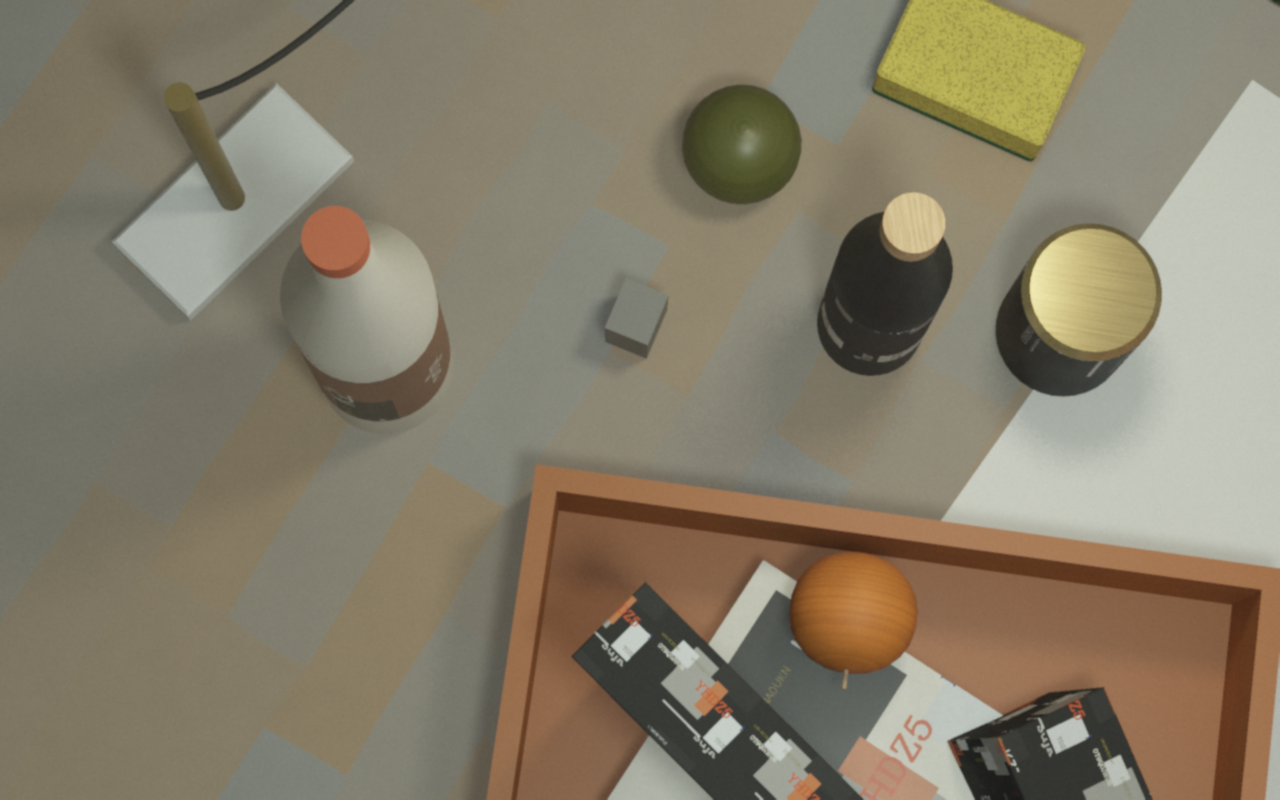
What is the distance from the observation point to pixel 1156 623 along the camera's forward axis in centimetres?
154.1

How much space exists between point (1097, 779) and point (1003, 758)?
5.0 centimetres

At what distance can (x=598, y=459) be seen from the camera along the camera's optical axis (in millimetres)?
1558

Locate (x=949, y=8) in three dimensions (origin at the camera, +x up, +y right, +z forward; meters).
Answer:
(0.219, 0.174, 1.570)

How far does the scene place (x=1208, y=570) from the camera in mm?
1474

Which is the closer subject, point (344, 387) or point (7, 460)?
point (344, 387)

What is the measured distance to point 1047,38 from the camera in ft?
5.14

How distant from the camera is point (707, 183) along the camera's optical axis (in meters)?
1.54

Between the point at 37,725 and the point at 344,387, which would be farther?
the point at 37,725

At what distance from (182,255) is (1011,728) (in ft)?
1.73

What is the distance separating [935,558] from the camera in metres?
1.53

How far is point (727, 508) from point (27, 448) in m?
0.40

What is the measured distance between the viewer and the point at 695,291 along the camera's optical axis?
1.58m

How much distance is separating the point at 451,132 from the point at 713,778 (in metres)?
0.46

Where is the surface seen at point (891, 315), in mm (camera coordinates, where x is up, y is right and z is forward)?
(43, 128, 1426)

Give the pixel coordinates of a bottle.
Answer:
(886,287)

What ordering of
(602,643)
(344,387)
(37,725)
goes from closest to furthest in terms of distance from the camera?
1. (602,643)
2. (344,387)
3. (37,725)

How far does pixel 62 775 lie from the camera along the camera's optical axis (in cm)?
152.3
